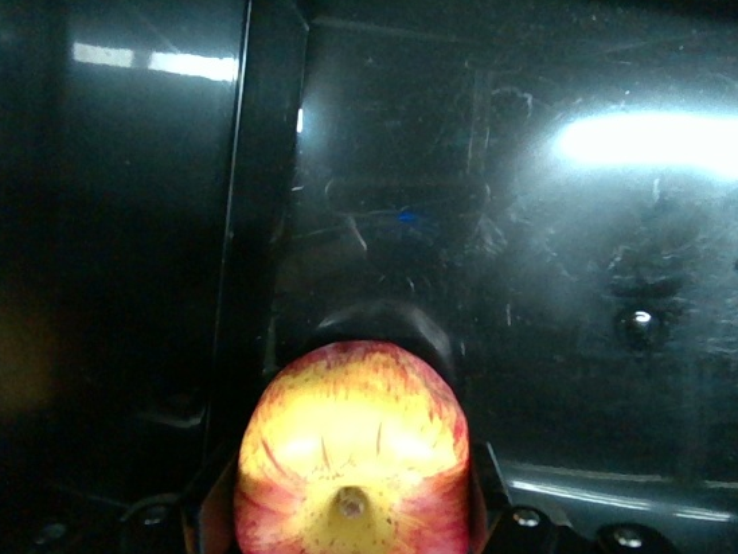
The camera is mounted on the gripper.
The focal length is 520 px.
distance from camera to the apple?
5.0 in
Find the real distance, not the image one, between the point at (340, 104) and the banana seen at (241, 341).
I can't spot any banana.
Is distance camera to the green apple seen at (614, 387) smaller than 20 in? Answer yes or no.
I can't find the green apple in this picture.
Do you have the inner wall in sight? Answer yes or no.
Yes
